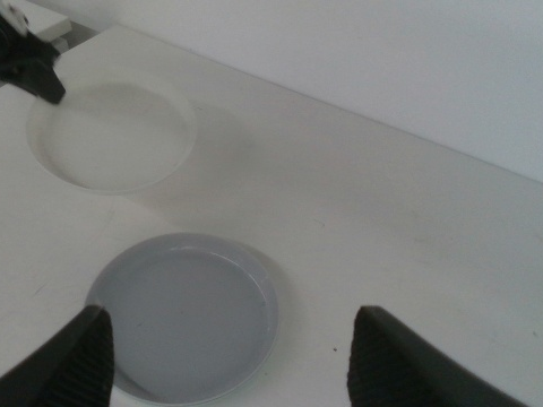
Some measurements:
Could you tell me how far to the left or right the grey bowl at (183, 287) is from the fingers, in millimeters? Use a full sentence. Laterally, the grey bowl at (183, 287) lies away from the gripper tips by 32 millimeters to the left.
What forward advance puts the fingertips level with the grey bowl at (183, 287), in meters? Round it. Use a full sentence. For the fingertips to be even with the grey bowl at (183, 287), the arm must advance 0.35 meters.
